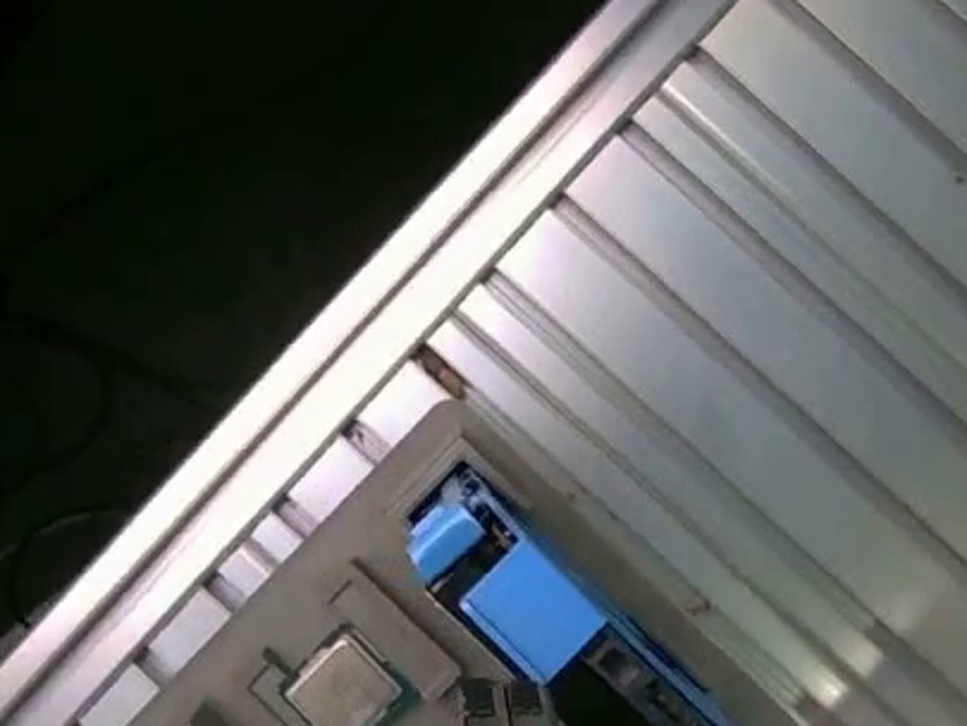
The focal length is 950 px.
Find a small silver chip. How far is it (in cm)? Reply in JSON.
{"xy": [345, 691], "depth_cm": 34.3}
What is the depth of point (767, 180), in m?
0.371
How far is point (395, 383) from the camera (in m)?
0.367
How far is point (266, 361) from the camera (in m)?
1.194
